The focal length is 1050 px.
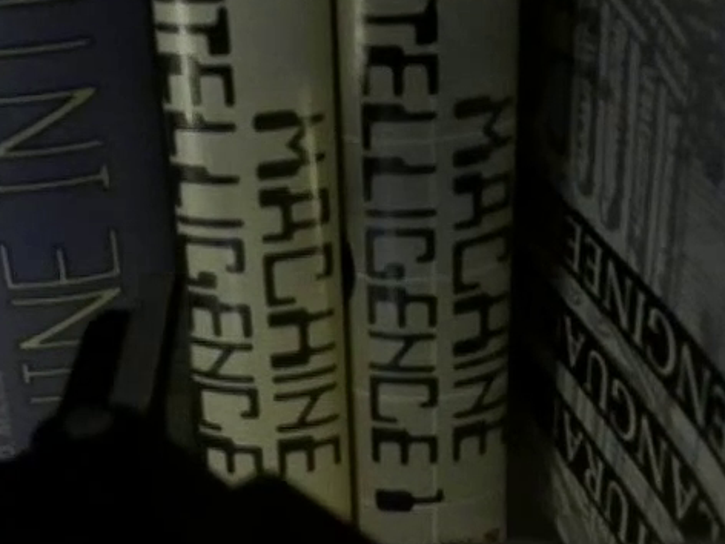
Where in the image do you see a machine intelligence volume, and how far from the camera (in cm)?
(432, 9), 15.6 cm

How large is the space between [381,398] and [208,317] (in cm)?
3.6

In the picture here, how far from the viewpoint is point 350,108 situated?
16.5 cm

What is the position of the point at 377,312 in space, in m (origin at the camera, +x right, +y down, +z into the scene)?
(0.002, 0.007, 0.184)

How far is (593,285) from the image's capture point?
7.47 inches

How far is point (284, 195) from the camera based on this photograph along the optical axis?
16.9cm

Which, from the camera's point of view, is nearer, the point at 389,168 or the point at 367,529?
the point at 389,168

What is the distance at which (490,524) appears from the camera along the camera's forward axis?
0.214 metres

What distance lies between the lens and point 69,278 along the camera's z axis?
0.168 m

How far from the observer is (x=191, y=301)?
0.583 ft

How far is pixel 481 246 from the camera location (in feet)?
0.589

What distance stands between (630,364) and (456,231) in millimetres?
36

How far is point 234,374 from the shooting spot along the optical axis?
18.5 centimetres

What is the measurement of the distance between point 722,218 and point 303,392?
0.079 meters

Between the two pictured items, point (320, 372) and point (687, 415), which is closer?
point (687, 415)

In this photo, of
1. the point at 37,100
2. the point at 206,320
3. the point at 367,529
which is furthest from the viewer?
the point at 367,529

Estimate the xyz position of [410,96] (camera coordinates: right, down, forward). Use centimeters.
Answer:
(0.7, -2.8, 16.3)
